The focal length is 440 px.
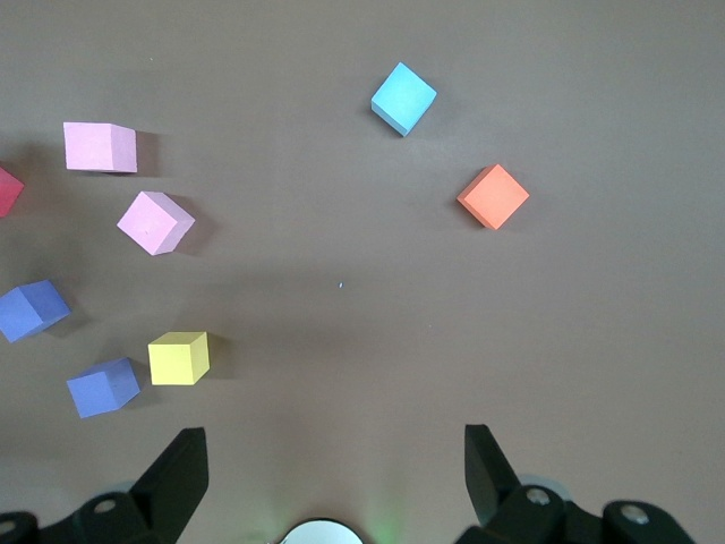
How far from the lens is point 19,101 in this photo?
0.618 meters

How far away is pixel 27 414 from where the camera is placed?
0.697 m

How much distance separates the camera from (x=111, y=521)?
9.7cm

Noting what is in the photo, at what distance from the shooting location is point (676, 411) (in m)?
0.667

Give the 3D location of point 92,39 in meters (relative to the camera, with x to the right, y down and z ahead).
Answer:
(-0.378, -0.325, 0.602)

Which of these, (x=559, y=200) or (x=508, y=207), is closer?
(x=508, y=207)

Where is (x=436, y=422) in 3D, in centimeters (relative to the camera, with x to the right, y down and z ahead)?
(11.1, 23.1, 68.1)

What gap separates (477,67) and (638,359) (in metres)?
0.489

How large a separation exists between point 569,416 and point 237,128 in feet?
2.152

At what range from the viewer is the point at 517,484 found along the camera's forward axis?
113 millimetres

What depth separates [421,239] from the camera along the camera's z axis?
2.084 feet

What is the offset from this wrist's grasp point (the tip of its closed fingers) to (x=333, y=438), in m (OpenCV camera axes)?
(-0.039, 0.200, 0.527)

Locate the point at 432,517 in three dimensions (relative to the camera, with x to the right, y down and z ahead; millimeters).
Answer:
(109, 397, 709)

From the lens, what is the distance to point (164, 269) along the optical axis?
65.3cm

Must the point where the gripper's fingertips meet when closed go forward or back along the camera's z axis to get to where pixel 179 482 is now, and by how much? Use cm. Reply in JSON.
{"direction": "back", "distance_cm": 3.8}

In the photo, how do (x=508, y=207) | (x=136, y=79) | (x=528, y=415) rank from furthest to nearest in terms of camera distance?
(x=528, y=415) → (x=136, y=79) → (x=508, y=207)

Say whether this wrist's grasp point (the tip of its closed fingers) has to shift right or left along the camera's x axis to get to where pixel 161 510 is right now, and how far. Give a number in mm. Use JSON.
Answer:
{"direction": "left", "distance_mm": 44}

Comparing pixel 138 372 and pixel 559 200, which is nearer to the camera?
pixel 559 200

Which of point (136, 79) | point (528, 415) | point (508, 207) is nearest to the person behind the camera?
point (508, 207)

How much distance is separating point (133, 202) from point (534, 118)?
1.921 ft

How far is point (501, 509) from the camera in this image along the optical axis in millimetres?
104

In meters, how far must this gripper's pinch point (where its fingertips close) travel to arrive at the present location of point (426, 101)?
0.482

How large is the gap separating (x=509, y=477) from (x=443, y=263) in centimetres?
53.6

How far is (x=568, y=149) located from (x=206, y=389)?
0.643 meters

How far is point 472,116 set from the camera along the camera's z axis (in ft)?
1.984

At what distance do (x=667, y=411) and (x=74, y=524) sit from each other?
0.794m

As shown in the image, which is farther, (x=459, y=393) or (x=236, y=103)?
(x=459, y=393)
